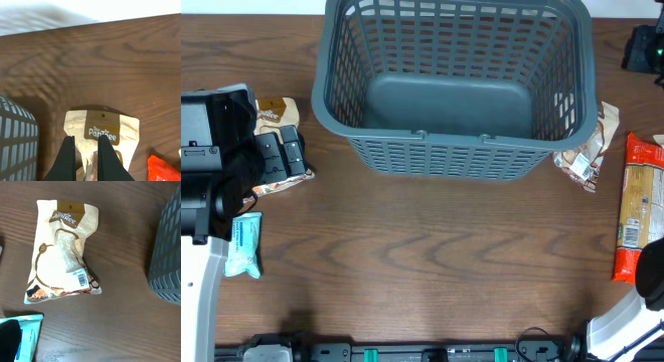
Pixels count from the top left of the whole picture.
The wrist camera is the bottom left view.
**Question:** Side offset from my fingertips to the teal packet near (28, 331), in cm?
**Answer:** 12.6 cm to the left, approximately.

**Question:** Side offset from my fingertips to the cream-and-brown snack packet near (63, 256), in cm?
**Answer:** 6.9 cm to the left, approximately.

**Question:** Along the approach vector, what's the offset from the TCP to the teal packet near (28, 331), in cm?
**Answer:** Approximately 14.9 cm.

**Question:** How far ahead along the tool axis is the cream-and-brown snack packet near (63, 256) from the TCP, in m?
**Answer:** Approx. 0.243 m.

